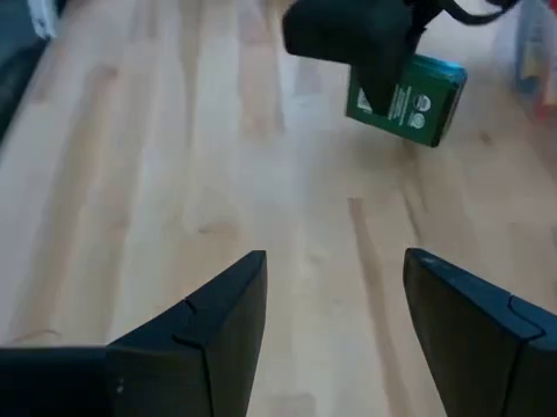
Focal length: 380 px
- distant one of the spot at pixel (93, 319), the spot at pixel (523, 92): the spot at pixel (523, 92)
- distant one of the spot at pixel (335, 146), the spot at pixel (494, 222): the spot at pixel (335, 146)
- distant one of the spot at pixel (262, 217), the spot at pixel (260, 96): the spot at pixel (260, 96)
